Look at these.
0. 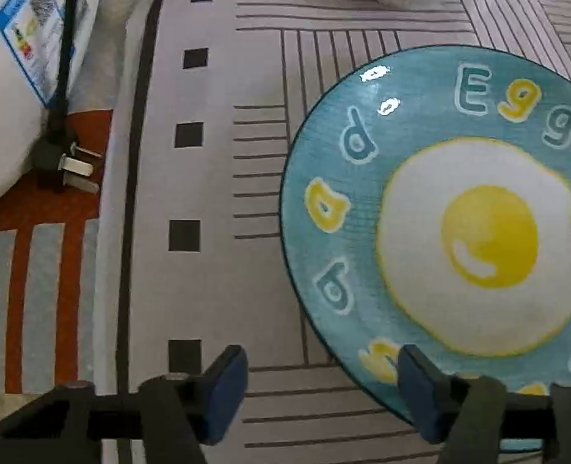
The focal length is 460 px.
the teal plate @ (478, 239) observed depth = 198mm
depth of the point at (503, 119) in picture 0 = 212mm
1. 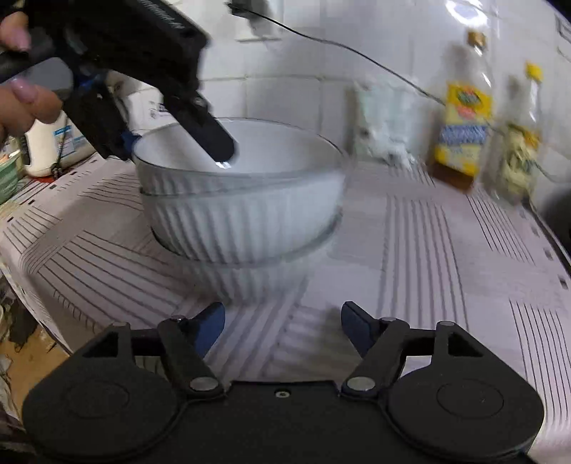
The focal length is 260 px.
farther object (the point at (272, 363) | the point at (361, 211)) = The point at (361, 211)
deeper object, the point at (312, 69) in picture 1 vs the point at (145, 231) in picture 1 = The point at (312, 69) in picture 1
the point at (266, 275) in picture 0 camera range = 200mm
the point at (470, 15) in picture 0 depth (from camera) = 268mm
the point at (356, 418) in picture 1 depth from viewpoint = 46mm
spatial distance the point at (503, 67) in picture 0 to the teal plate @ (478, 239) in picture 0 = 92mm
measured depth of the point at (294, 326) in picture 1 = 157mm
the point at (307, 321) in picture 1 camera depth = 160mm
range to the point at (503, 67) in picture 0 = 206mm
